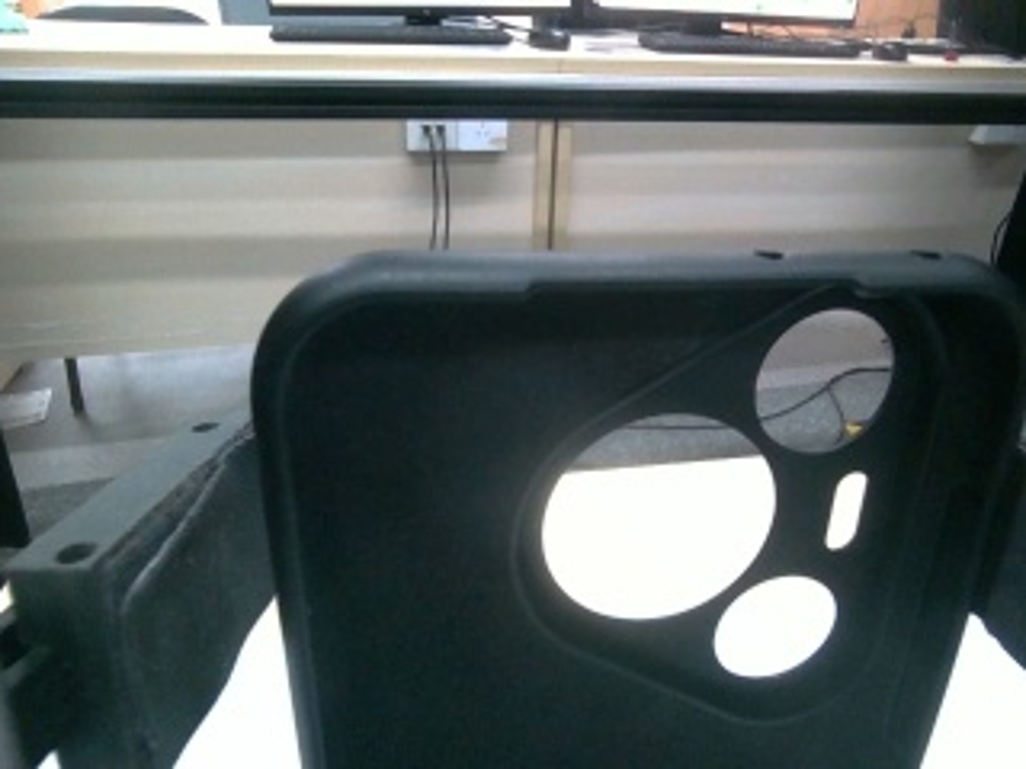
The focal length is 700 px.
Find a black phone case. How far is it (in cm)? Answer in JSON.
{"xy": [456, 363], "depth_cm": 6.6}
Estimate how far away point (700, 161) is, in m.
1.360
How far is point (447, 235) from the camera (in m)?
1.277
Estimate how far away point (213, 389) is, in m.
1.715
